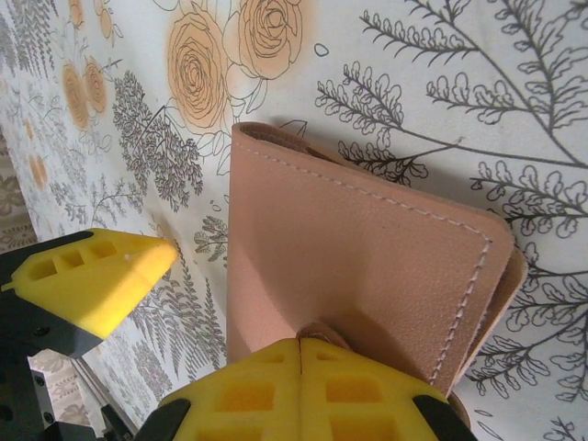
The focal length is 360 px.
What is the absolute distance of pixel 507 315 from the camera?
7.3cm

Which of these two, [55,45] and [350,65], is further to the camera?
[55,45]

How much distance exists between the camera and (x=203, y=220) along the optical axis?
15.2 cm

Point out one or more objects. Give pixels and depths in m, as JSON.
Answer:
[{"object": "card holder", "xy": [367, 248], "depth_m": 0.077}]

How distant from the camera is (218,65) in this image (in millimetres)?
118

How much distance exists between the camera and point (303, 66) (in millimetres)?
93

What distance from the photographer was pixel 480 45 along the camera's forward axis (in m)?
0.06

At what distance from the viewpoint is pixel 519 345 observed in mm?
73

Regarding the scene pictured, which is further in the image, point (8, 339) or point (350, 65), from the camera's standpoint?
point (8, 339)

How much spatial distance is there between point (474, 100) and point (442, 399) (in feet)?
0.18

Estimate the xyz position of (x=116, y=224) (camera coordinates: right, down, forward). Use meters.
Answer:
(-0.121, 0.003, 0.238)

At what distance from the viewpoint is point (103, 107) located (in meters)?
0.20

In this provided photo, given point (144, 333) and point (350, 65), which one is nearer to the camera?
point (350, 65)

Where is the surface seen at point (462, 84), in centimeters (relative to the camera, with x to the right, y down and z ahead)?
(3.1, -2.6, 6.7)

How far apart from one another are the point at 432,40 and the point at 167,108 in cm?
11.3

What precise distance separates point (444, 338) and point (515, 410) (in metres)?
0.03

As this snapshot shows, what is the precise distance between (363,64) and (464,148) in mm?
30

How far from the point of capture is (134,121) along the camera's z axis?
17.5cm
